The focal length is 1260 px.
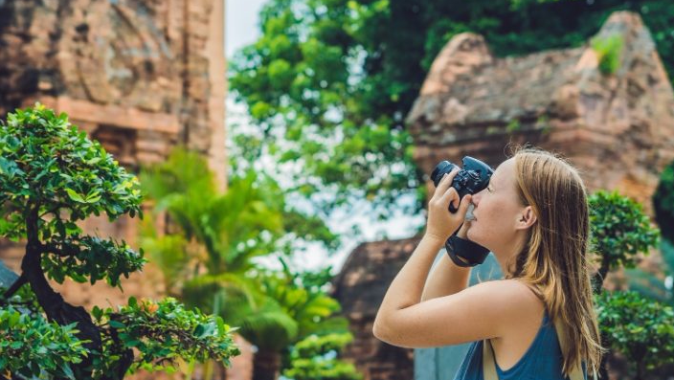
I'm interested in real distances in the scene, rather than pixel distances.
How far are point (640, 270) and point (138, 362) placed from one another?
1014cm

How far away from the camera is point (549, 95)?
38.7 ft

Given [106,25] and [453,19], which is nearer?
[106,25]

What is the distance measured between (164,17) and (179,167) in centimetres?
221

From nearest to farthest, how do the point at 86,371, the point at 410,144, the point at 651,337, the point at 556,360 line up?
the point at 556,360
the point at 86,371
the point at 651,337
the point at 410,144

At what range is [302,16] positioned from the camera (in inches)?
861

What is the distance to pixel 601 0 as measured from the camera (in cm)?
1935

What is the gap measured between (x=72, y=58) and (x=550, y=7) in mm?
9919

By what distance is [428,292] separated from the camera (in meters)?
3.10

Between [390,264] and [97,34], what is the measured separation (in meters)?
5.13

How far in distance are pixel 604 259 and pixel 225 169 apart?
8160 millimetres

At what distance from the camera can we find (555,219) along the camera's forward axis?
2847mm

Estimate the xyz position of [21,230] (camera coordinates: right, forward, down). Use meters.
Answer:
(-1.15, 4.62, 0.15)

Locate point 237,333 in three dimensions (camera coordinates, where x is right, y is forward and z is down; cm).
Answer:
(-102, 1297, 148)

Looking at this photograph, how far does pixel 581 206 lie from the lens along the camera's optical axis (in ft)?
9.41

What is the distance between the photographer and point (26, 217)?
437 centimetres

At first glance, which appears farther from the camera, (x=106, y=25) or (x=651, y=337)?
(x=106, y=25)

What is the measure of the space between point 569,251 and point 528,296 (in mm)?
160

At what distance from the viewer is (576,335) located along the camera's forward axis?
110 inches

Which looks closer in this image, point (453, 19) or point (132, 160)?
point (132, 160)

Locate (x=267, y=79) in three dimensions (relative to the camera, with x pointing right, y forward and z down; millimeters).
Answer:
(-1179, 21464, -1870)

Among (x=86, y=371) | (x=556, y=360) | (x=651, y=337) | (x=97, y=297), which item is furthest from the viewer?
(x=97, y=297)

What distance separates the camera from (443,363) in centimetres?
606
